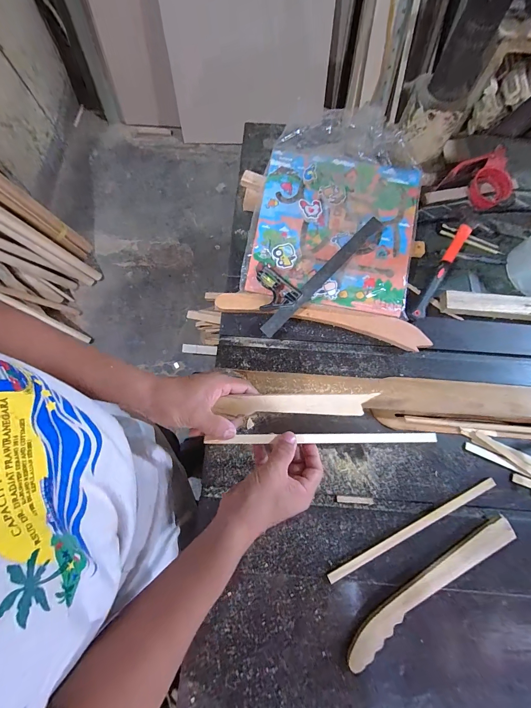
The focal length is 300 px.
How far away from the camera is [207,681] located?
1.438 feet

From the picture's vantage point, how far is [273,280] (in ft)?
1.869

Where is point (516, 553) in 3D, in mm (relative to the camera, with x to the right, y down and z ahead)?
(399, 316, 480)

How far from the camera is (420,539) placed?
18.84 inches

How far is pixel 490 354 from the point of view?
564 mm

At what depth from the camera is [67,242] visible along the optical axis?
1500 millimetres

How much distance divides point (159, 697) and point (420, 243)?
29.54 inches

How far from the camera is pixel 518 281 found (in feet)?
1.946

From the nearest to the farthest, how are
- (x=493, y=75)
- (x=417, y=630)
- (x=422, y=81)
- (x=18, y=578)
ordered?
1. (x=18, y=578)
2. (x=417, y=630)
3. (x=422, y=81)
4. (x=493, y=75)

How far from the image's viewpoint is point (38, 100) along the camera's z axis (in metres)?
1.645

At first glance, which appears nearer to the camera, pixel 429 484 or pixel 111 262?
pixel 429 484

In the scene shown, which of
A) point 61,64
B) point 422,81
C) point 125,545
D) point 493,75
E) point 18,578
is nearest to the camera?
point 18,578

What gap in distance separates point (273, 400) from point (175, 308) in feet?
4.051

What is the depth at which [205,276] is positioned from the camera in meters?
1.523

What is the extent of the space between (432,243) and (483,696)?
2.442 ft

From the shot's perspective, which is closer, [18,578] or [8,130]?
[18,578]

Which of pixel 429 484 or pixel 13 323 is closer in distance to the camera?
pixel 13 323

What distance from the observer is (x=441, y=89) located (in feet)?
1.690

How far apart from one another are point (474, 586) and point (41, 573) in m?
0.582

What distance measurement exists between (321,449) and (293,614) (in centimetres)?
24.3

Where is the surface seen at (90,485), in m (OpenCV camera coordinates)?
(-0.179, 0.134, 0.307)

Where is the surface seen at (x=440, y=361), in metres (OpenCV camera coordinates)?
(0.324, 0.013, 0.560)

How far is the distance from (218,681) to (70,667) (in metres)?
0.245
